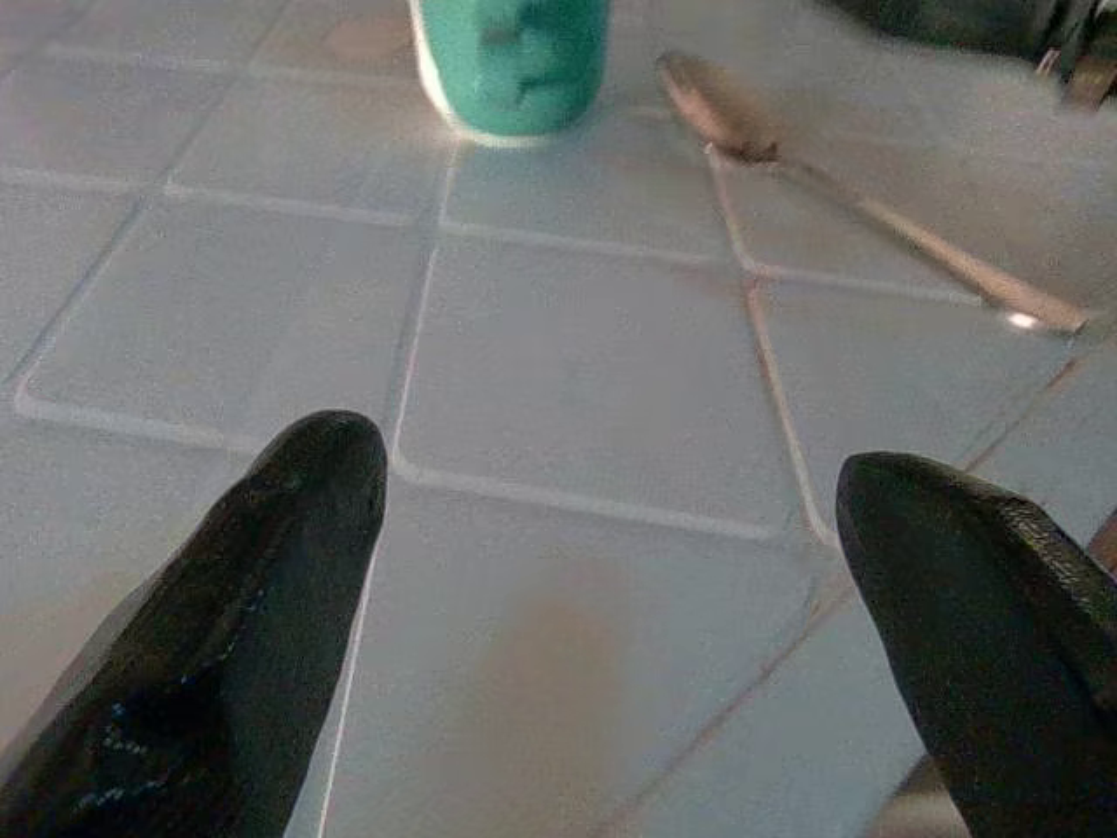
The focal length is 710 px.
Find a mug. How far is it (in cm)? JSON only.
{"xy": [510, 68], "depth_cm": 25.6}
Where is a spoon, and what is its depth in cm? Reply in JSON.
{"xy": [840, 192], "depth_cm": 27.8}
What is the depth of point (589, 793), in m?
0.134
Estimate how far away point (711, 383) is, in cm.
20.8
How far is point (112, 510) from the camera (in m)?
0.173
